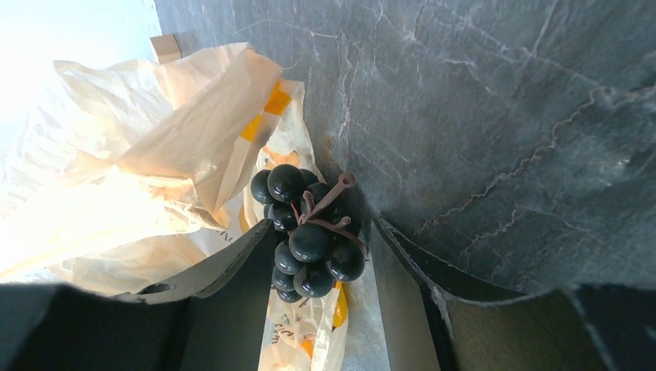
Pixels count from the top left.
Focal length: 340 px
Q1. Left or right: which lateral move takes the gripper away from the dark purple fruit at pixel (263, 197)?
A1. Right

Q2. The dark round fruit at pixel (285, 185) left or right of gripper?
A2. Left

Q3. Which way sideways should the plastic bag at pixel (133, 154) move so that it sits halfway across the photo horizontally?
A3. Right

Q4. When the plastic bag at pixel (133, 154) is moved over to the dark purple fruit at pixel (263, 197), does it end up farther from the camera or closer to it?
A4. Farther

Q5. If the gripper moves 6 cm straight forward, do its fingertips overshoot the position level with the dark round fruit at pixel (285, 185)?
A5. Yes

